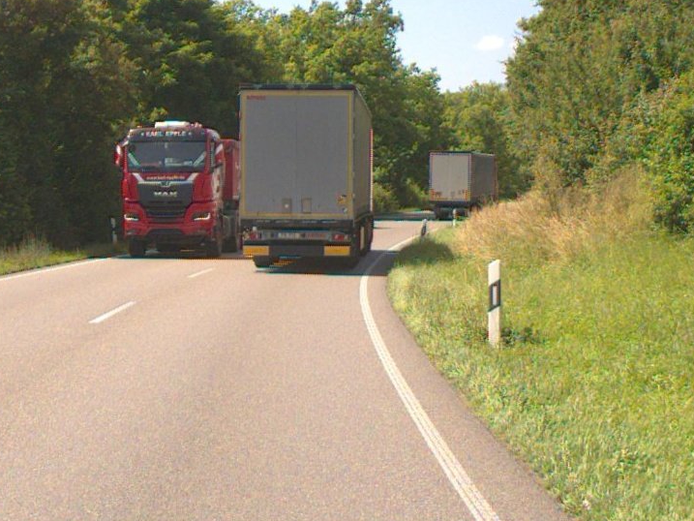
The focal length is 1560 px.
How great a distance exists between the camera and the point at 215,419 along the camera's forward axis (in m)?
11.2

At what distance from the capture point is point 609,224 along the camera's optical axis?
26667 mm

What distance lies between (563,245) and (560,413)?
16.2 meters

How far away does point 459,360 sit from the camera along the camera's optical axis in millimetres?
14741

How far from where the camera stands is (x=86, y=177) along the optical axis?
171 ft

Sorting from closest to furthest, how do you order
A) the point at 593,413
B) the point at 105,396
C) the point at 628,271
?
1. the point at 593,413
2. the point at 105,396
3. the point at 628,271

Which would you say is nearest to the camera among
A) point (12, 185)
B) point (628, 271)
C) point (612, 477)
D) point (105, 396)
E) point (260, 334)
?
point (612, 477)

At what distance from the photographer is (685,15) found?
162 feet

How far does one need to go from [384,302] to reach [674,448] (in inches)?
639

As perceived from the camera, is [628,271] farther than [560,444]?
Yes

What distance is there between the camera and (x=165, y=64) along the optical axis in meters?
67.3

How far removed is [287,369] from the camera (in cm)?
1487

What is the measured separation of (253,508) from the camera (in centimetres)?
802

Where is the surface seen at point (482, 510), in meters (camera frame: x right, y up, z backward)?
(0.68, -1.20, -7.99)

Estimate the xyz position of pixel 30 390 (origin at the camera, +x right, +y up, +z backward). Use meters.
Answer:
(-2.60, -1.02, -12.73)

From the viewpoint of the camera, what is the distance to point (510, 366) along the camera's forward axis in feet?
44.1

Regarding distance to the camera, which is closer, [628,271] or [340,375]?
[340,375]

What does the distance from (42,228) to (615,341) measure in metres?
30.6

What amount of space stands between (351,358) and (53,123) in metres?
31.4

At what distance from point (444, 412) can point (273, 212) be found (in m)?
21.8

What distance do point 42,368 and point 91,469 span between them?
5.75 meters

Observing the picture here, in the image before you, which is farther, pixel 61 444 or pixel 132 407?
pixel 132 407

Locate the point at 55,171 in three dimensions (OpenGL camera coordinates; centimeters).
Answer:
(-950, 275, -5041)
